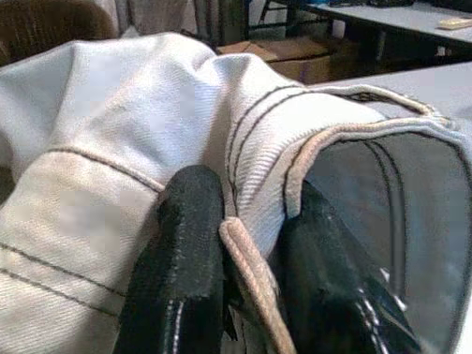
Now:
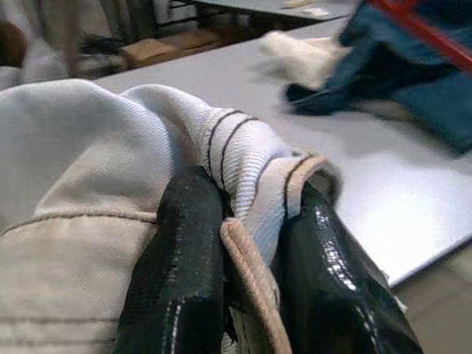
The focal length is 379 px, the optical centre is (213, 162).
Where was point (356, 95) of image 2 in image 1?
out of view
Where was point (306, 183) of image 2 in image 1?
on the gripper
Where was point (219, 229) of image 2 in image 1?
on the gripper
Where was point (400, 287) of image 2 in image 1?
out of view
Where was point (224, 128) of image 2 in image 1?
moved
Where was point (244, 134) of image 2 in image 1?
moved
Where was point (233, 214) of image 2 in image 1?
moved
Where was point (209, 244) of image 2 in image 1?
on the gripper
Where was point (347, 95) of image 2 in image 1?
out of view
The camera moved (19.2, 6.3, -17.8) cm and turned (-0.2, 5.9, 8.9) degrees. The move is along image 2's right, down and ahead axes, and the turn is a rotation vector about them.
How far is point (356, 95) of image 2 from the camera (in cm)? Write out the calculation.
In image 1: out of view, so can't triangulate
Depth by eye ≈ 49.3 cm
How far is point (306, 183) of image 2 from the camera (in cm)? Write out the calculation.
In image 1: it moves with the camera, so can't triangulate
Depth by eye ≈ 7.4 cm
